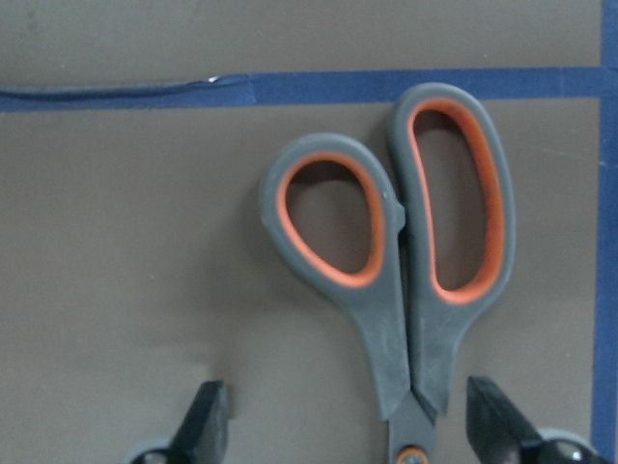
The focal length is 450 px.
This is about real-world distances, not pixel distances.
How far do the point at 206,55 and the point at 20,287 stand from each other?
9.2 centimetres

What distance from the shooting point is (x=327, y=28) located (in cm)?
14.1

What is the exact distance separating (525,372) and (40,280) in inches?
6.49

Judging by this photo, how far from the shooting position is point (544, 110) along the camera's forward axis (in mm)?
149

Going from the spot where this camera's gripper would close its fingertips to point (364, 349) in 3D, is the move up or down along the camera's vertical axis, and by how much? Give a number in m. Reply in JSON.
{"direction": "up", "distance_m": 0.019}

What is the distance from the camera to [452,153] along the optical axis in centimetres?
14.8

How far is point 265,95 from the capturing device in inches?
5.54

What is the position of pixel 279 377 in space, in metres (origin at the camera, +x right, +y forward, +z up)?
(-0.010, 0.149, -0.048)

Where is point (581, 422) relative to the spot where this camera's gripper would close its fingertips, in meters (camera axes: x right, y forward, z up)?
(0.086, 0.001, -0.011)

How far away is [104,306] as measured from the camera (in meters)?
0.142

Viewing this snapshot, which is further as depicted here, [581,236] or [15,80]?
[581,236]

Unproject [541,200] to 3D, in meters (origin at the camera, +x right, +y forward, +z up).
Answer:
(0.078, 0.152, 0.011)

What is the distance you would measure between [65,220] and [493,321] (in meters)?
0.144

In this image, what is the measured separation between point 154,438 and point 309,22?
143 mm

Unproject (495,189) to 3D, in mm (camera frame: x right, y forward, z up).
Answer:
(62, 149, 14)

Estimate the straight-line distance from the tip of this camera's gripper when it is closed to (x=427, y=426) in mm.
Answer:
30

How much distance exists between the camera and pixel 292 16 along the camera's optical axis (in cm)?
13.9

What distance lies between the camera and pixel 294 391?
0.493 feet

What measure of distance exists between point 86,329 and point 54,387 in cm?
2.2

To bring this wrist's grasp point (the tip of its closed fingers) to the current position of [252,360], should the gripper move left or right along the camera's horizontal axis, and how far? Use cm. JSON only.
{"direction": "left", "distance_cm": 3.1}

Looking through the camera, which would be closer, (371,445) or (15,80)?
(15,80)

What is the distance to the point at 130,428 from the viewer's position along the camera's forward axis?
0.147m

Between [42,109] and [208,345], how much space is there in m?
0.089

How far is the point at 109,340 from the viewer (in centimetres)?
14.3
